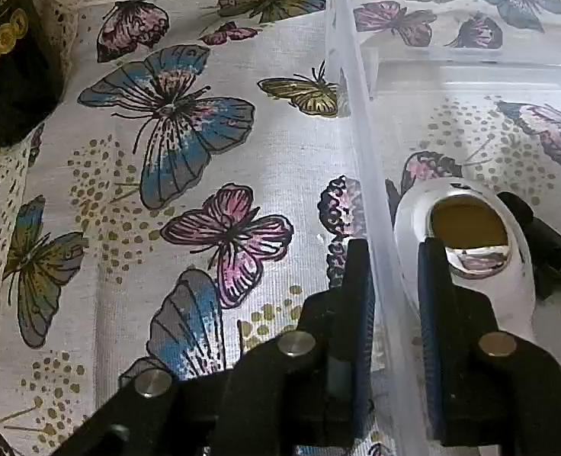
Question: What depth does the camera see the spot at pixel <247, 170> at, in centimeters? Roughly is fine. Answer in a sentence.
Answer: The spot at pixel <247, 170> appears at a camera distance of 20 cm.

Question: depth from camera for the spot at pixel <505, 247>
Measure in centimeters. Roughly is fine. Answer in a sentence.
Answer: In this image, the depth of the spot at pixel <505, 247> is roughly 14 cm.

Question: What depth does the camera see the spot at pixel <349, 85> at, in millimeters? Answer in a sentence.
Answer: The spot at pixel <349, 85> has a depth from the camera of 130 mm.

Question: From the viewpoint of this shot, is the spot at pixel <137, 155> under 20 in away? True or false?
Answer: True.

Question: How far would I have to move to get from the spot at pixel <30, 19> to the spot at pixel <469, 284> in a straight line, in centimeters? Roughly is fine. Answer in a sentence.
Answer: The Euclidean distance from the spot at pixel <30, 19> to the spot at pixel <469, 284> measures 24 cm.

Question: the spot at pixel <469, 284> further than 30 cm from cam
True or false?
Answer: False.

